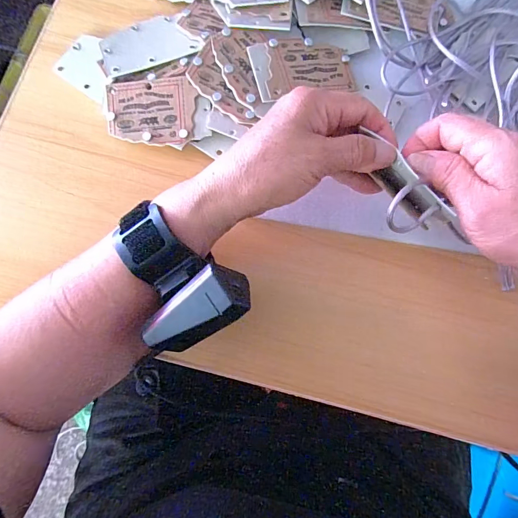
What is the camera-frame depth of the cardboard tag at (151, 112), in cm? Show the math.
Opposite edges: (106, 112), (195, 112)
Physical size parallel to the image plane ~ 7.3 cm
Apparent size = 195 - 106 = 89 px
Focal length ~ 360 px
Depth = focal length * physical size / apparent size = 360 * 7.3 / 89 = 29.5 cm
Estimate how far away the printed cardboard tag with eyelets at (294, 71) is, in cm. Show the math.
Opposite edges: (253, 73), (349, 60)
Physical size parallel to the image plane ~ 7.9 cm
Apparent size = sqrt((349 - 253)**2 + (73 - 60)**2) = 97 px
Depth = focal length * physical size / apparent size = 360 * 7.9 / 97 = 29.3 cm
